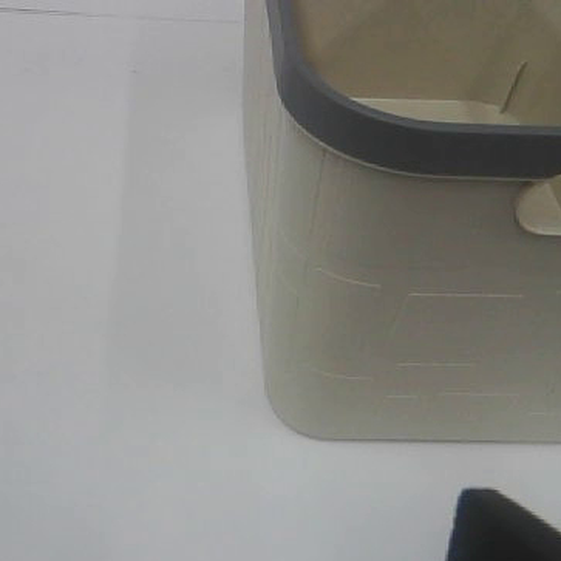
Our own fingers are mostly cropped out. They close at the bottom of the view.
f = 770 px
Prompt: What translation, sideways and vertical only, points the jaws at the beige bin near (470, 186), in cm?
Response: 9.5 cm right and 2.8 cm up

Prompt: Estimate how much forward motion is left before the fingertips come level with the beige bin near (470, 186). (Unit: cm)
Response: approx. 16.1 cm

